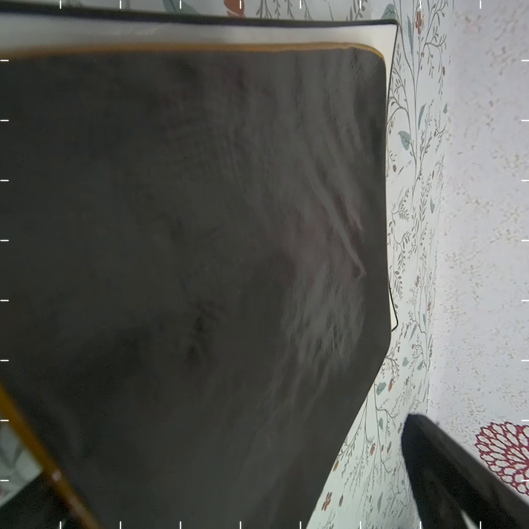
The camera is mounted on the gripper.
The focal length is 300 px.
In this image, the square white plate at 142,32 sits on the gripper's left.
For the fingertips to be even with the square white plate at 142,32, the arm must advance 4 cm.
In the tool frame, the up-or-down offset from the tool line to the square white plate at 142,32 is 11 cm up.
